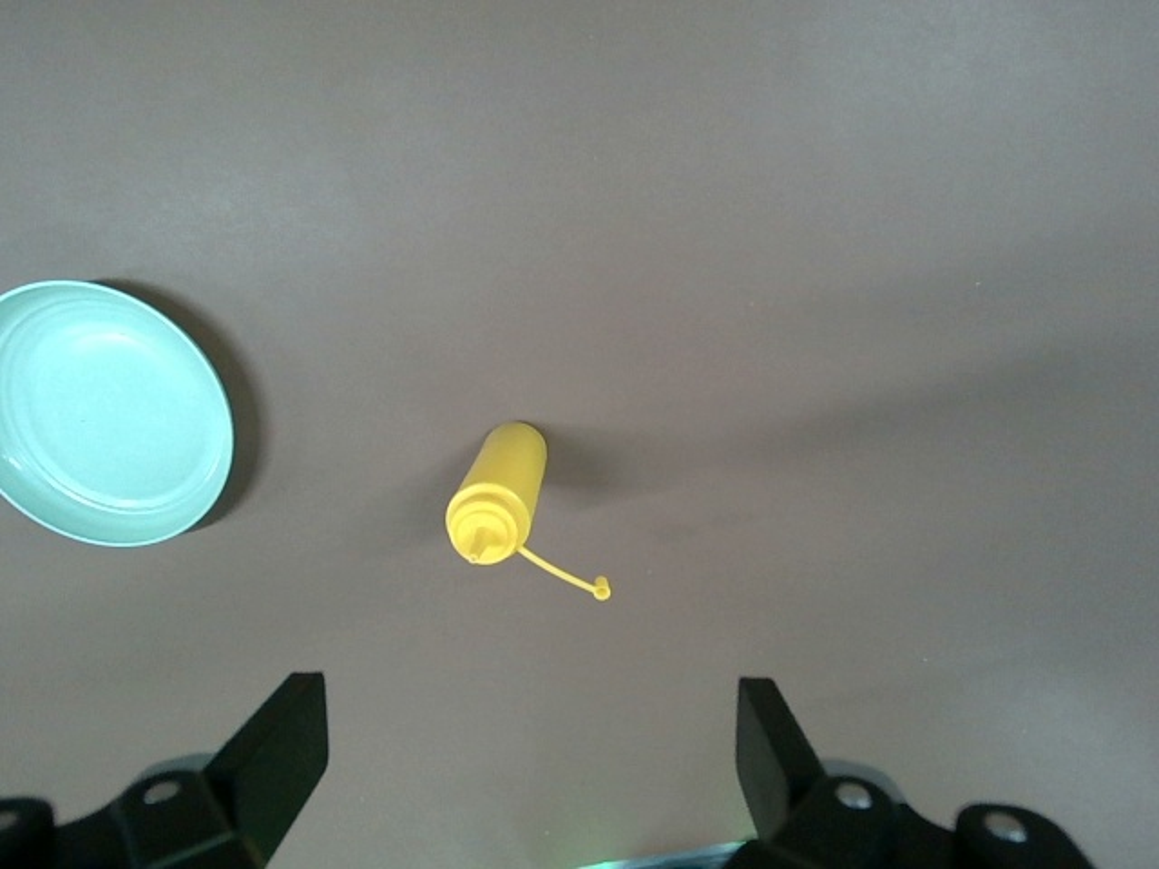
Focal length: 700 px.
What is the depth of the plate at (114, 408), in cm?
53.4
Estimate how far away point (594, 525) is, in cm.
54.5
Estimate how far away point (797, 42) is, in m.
0.44
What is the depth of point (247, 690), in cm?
60.0
